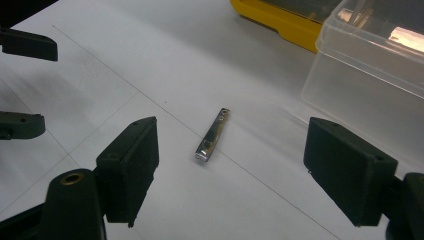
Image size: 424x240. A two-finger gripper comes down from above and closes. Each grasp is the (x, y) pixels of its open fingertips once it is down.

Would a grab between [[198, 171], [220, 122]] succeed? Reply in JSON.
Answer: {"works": false, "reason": "finger_hits_object"}

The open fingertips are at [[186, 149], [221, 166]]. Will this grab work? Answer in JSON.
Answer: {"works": true}

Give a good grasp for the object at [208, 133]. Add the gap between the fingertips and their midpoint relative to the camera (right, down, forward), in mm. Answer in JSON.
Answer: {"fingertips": [[197, 129], [232, 140]], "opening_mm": 34, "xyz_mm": [3, 14, 201]}

